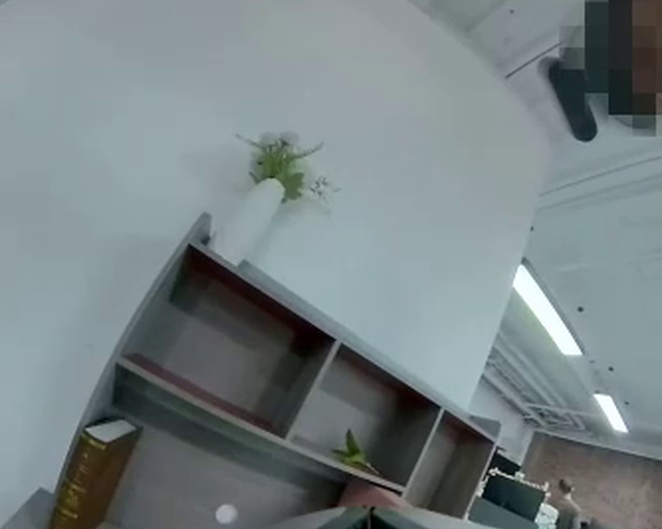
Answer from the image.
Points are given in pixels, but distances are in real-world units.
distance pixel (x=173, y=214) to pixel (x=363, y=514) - 66 cm
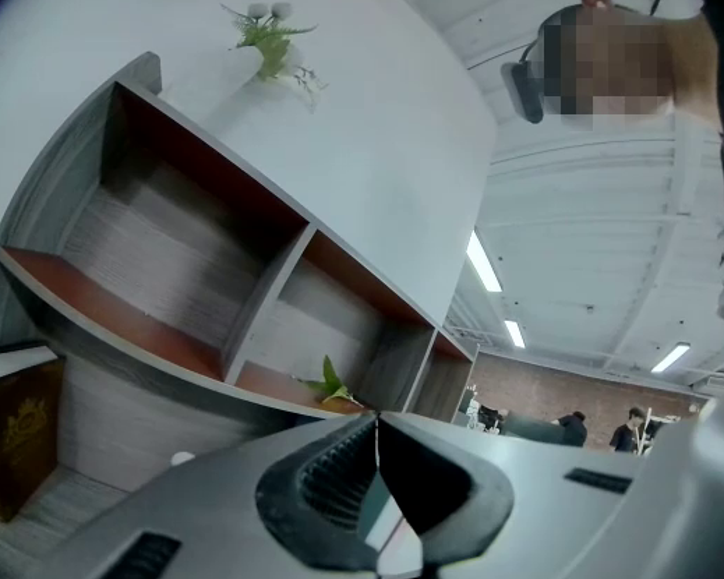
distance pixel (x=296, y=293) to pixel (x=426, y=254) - 40 cm
